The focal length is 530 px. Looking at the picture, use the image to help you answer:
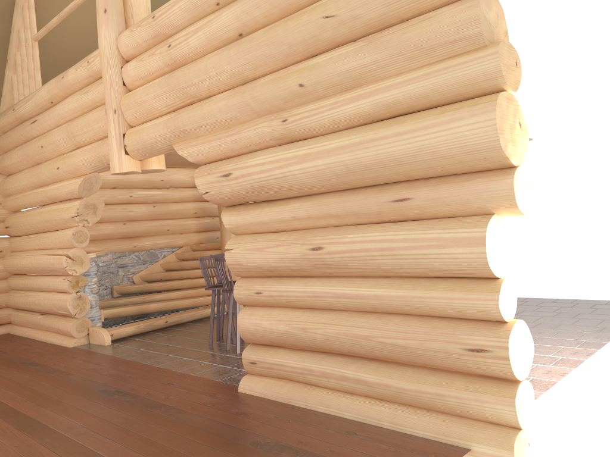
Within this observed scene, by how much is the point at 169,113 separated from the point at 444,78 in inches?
152

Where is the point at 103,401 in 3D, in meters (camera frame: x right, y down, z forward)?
(-2.12, 1.83, 5.56)

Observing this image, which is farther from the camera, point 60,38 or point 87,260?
point 60,38

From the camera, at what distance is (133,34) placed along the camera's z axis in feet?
22.2

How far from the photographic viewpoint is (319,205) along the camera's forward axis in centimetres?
480

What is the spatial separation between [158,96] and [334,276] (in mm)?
3327

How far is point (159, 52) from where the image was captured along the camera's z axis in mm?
6430

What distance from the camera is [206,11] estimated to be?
5.84 metres

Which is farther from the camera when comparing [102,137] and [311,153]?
[102,137]

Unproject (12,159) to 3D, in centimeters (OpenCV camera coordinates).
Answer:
(-560, -132, 1010)

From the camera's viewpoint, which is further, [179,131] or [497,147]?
[179,131]

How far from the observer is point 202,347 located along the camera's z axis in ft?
25.7

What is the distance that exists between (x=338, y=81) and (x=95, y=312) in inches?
259

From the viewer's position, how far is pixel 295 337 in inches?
195

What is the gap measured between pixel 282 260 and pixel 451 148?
1.99 m

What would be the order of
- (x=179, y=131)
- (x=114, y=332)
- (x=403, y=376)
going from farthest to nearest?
(x=114, y=332), (x=179, y=131), (x=403, y=376)

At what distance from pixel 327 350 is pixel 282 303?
676 millimetres

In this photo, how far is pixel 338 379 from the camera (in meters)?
4.65

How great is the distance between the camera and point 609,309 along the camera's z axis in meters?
7.94

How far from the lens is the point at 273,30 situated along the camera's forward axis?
4.94 m

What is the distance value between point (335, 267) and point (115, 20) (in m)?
4.90

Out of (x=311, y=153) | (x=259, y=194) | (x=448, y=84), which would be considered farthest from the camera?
(x=259, y=194)

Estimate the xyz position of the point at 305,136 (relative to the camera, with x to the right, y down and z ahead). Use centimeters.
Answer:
(1, -85, 490)
